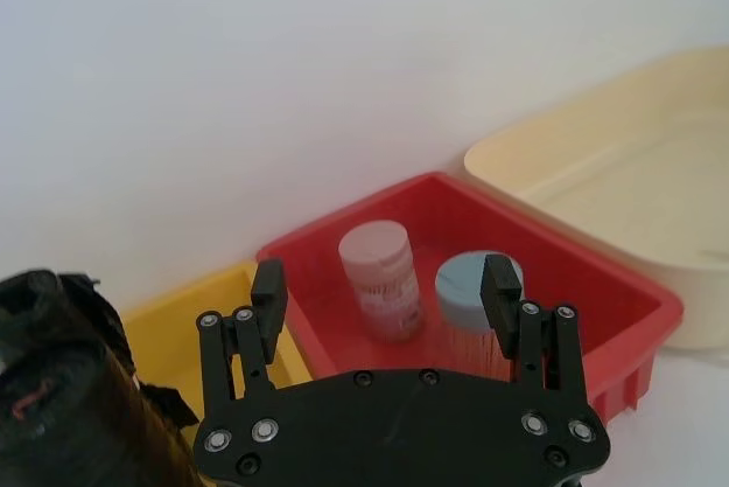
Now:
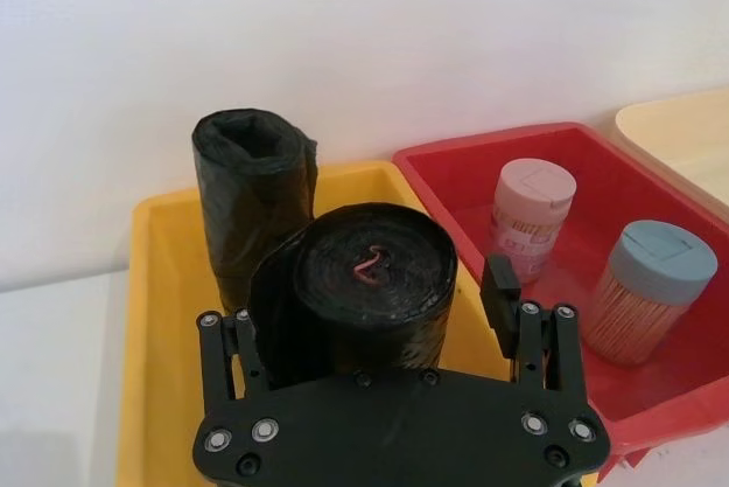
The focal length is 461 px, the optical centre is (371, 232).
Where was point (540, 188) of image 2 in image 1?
[373, 250]
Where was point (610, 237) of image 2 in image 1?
hidden
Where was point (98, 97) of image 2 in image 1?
out of view
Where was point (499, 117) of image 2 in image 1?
[348, 190]
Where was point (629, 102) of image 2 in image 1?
[479, 139]
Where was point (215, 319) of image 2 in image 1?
on the gripper
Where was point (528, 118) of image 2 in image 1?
[380, 183]
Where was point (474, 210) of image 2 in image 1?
hidden
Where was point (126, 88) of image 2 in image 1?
out of view
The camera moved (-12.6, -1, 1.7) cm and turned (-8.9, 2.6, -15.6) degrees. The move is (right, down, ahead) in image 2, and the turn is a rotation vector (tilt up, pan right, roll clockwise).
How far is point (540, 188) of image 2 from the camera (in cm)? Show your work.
Match in image 1: (373, 250)
Lens distortion: small
Without the rotation = (373, 250) rotated by (8.9, -2.6, 15.6) degrees = (357, 176)
Parallax in x = 357 − 540 = -183 px
Pixels from centre = 357 − 371 = -14 px
Depth = (focal length × move right − pixels from centre × move ahead) / parallax = (461 × (-12.6) − (-14) × 1.7) / (-183) = (-5808.6 − (-23.8)) / (-183) = -5784.8 / (-183) = 31.6 cm
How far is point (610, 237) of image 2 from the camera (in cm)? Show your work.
Match in image 1: hidden, so can't triangulate
Estimated depth ≈ 39.0 cm
